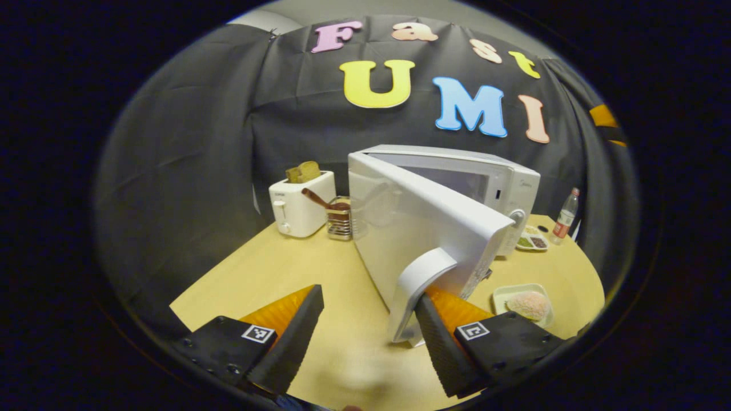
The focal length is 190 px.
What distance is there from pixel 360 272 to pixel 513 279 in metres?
0.398

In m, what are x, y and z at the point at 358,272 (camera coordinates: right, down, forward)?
(-0.019, 0.165, 0.400)

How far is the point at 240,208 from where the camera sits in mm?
784

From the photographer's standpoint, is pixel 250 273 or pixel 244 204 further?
pixel 244 204

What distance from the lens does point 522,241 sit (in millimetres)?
448

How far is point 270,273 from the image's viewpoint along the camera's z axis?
0.374 metres

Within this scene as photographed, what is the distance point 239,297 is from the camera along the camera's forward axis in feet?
0.922

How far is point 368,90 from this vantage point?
0.657 metres

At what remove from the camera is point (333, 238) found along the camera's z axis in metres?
0.533

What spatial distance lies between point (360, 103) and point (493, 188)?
67.1 centimetres

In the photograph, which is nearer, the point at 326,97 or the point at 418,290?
the point at 418,290

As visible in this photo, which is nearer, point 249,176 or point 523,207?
point 523,207

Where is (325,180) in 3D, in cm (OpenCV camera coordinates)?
(-13.2, -10.6, 57.0)

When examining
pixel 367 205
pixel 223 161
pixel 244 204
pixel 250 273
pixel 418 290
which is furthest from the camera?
pixel 244 204

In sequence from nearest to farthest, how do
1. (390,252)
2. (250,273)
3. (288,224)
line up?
(390,252)
(250,273)
(288,224)

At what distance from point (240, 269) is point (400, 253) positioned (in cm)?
42.0

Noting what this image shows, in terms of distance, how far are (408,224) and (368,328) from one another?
232mm

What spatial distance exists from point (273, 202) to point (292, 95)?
0.644 meters

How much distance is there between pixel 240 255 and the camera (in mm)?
422

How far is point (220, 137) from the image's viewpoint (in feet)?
1.912

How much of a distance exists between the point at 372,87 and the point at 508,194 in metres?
0.744

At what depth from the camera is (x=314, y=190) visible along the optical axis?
512mm

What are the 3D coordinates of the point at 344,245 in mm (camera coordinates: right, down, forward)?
(-65, 115, 508)
